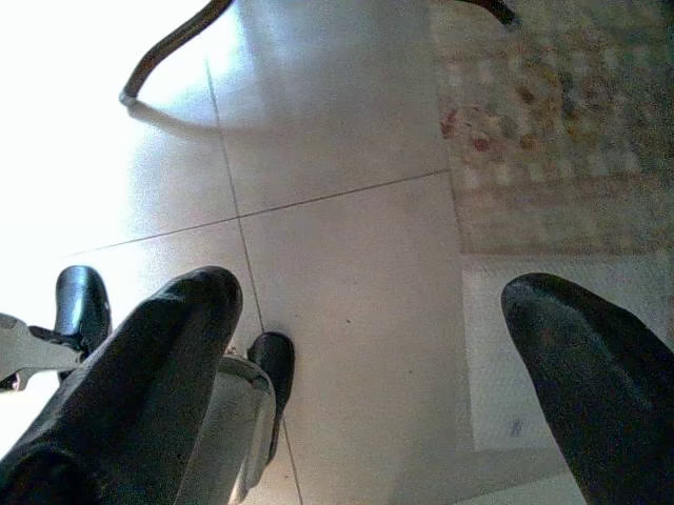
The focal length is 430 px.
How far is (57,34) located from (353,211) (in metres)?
0.530

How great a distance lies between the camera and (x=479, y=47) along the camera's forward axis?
0.672m

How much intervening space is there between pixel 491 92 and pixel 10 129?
29.27 inches

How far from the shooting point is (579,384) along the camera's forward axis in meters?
0.075

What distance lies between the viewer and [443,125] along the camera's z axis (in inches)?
26.13

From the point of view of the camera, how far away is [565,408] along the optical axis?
0.261 feet

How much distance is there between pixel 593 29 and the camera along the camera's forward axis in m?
0.683

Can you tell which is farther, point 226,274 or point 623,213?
point 623,213

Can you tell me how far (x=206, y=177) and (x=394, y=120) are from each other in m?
0.302

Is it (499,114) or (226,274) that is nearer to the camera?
(226,274)

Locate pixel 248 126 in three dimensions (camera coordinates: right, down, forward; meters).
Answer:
(-0.138, -0.188, 0.644)

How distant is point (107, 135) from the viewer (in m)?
0.634

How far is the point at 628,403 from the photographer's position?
64 millimetres

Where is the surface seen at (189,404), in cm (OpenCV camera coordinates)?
(-2.6, 2.7, 7.3)

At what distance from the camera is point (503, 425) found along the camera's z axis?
0.649m

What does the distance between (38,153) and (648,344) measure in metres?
0.771

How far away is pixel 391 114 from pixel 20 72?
1.869 feet

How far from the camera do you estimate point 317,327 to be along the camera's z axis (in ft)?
2.097

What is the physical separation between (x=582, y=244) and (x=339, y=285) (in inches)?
15.41

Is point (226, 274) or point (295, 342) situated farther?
point (295, 342)

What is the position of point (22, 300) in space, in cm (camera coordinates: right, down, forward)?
(-46.7, 7.5, 61.9)
